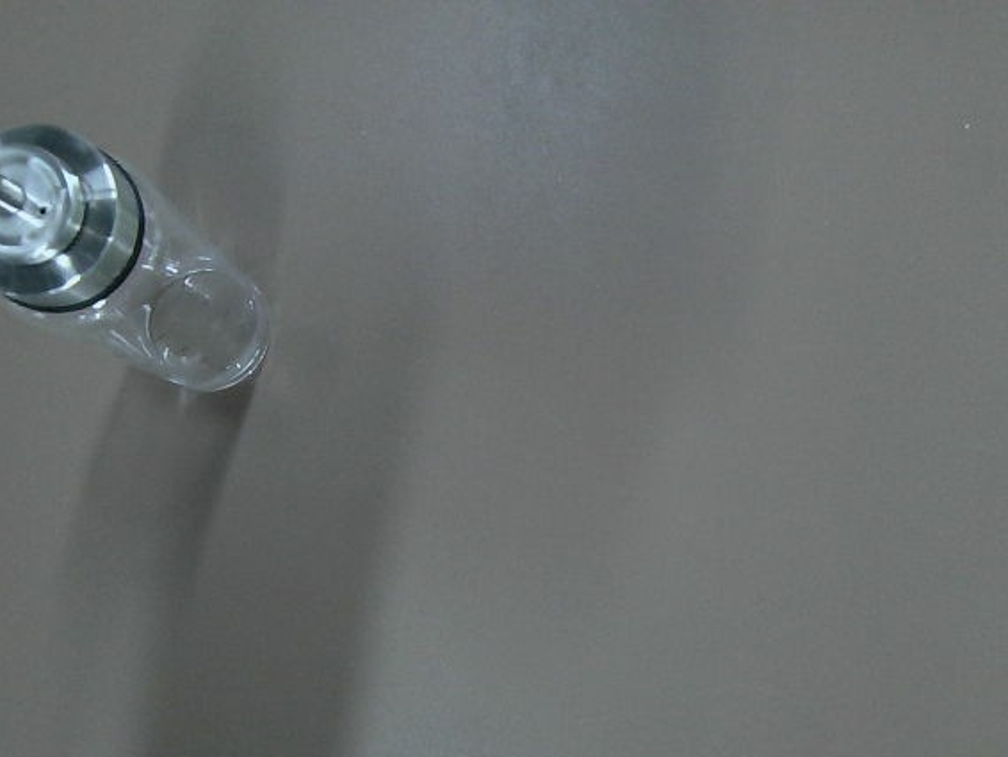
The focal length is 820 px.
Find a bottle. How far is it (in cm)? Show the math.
Position in the image: (70, 236)
Endpoints: (28, 319), (127, 167)
Apparent span = √((127 - 28)² + (319 - 167)²) = 181 px
Actual span ≈ 5.4 cm
Depth = focal length × actual span / apparent span = 820 × 5.4 / 181 = 24.5 cm
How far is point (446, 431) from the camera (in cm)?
39.5
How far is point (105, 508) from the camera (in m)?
0.390
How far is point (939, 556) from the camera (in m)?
0.396
